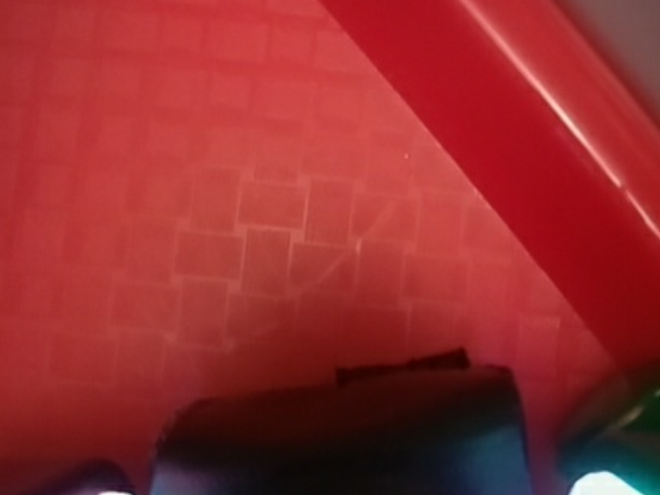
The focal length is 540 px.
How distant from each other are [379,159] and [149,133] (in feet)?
0.135

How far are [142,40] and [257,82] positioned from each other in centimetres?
2.2

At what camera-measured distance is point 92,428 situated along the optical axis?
0.298 feet

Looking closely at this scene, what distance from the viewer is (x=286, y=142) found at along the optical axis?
98 mm

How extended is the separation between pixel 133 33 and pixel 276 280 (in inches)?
2.02

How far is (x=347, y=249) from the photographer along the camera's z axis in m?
0.097

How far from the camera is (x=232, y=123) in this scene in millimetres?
98

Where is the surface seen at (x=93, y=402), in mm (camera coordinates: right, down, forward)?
(-41, 27, 91)

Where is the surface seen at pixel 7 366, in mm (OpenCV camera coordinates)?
(-57, 21, 91)

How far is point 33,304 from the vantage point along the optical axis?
0.093 m

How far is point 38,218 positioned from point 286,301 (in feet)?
0.151

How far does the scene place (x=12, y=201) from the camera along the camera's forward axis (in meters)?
0.094

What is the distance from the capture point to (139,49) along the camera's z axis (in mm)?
98

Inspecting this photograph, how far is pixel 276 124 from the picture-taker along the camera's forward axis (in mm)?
98

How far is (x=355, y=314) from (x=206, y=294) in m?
0.026

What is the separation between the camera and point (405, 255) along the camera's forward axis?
0.319ft

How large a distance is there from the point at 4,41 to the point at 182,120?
0.118 feet

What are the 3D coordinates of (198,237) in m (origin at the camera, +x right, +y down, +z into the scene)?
(-0.023, -0.002, 0.095)
